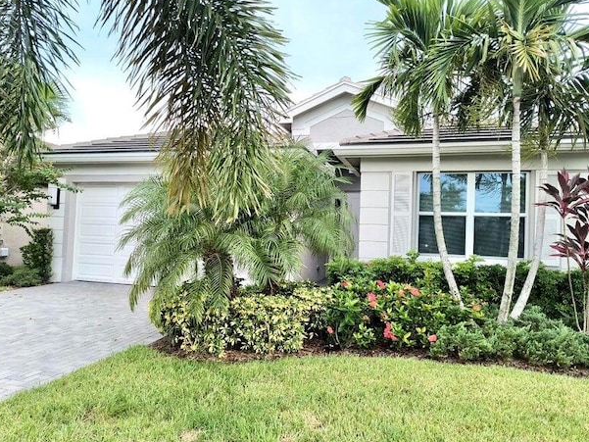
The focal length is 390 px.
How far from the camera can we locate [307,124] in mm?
12811

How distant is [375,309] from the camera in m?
5.50

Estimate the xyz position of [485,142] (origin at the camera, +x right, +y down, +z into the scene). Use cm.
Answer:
(372, -153, 767)

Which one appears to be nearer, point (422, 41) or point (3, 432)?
point (3, 432)

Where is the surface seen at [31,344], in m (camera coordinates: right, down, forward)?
(-3.87, 1.82, 5.66)

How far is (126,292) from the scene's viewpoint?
9902 mm

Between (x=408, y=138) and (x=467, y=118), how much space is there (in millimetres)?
2024

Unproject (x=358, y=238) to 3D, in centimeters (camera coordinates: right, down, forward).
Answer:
(157, 44, 963)

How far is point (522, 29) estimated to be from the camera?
5.15 metres

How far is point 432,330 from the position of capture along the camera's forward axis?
533 cm

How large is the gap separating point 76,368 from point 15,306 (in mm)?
4471

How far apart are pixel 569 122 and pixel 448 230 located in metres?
3.05

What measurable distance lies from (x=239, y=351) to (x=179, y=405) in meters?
1.69

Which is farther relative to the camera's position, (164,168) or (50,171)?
(50,171)

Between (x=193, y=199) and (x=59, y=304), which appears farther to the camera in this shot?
(x=59, y=304)

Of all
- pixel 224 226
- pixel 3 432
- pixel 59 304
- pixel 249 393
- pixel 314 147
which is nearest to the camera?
pixel 3 432

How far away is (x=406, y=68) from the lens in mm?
6159

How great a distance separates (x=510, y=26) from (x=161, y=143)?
477 cm

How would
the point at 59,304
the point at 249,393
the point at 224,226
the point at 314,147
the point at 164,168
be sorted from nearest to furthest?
the point at 249,393 → the point at 164,168 → the point at 224,226 → the point at 59,304 → the point at 314,147

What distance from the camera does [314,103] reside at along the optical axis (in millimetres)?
12435

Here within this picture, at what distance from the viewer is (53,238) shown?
11.0 metres

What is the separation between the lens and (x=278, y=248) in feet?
17.6

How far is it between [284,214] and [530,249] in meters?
5.24
